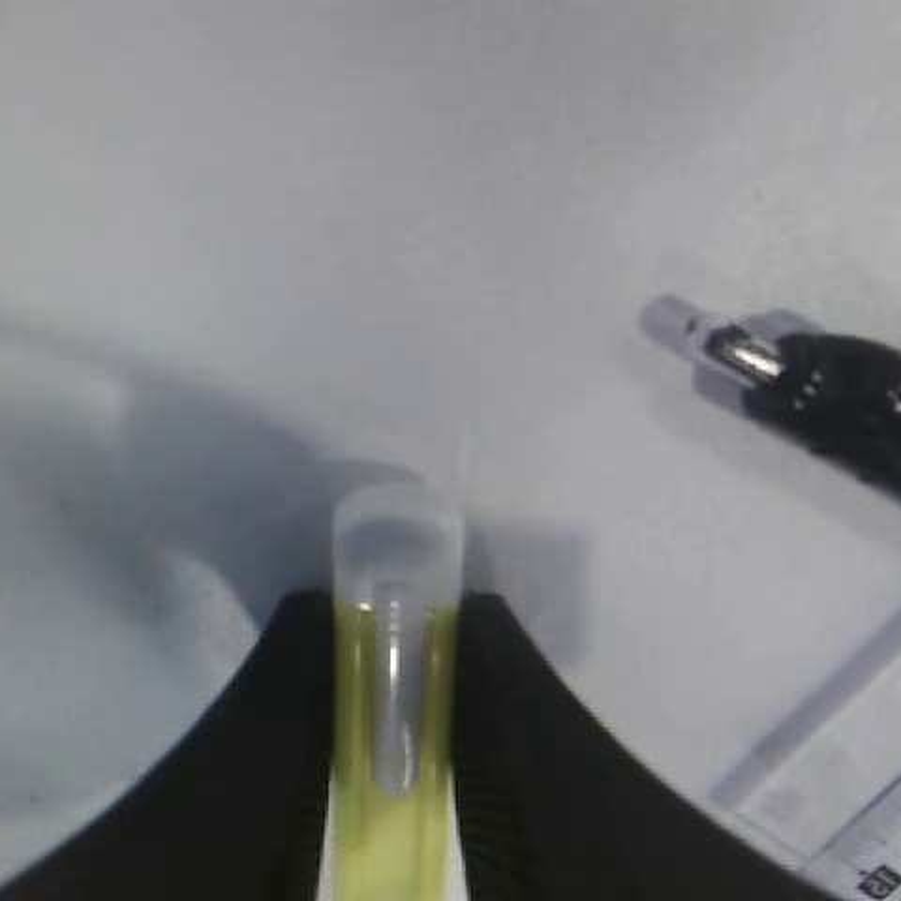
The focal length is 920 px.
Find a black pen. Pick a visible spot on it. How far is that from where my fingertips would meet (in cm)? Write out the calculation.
Where the fingertips would meet: pixel (393, 663), depth: about 12.0 cm
Black pen: pixel (853, 398), depth: about 10.3 cm
Forward = object depth - fingertip depth = 10.3 - 12.0 = -1.7 cm
Right of the fingertips: about 5.1 cm
Down from the fingertips: about -3.4 cm
Straight-line distance = sqrt(forward^2 + right^2 + down^2) = sqrt((-1.7)^2 + 5.1^2 + (-3.4)^2) = 6.4 cm
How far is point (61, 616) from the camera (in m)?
0.118
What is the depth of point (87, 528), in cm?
11.5
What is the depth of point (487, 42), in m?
0.098
